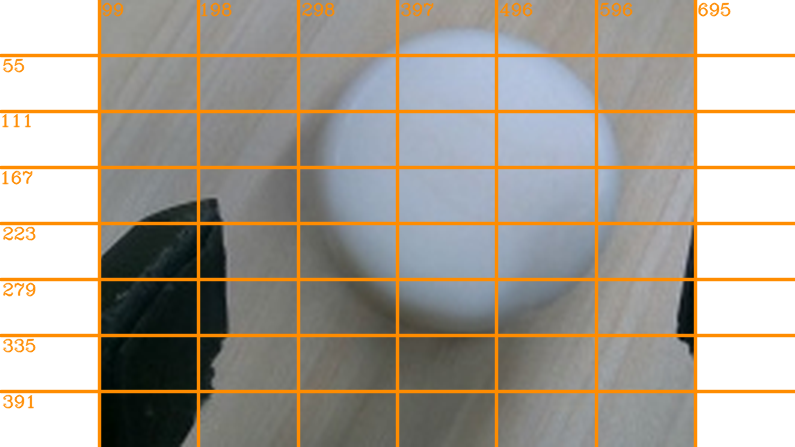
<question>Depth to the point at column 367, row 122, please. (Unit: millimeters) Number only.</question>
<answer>131</answer>
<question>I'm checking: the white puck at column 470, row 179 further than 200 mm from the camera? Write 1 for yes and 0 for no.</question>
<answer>0</answer>
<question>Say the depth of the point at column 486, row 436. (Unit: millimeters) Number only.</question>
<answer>157</answer>
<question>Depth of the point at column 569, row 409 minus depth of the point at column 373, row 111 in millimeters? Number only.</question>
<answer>27</answer>
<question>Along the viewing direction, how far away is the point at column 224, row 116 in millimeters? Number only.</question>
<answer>169</answer>
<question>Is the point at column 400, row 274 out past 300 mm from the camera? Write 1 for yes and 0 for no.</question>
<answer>0</answer>
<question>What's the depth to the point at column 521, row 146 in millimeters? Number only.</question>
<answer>131</answer>
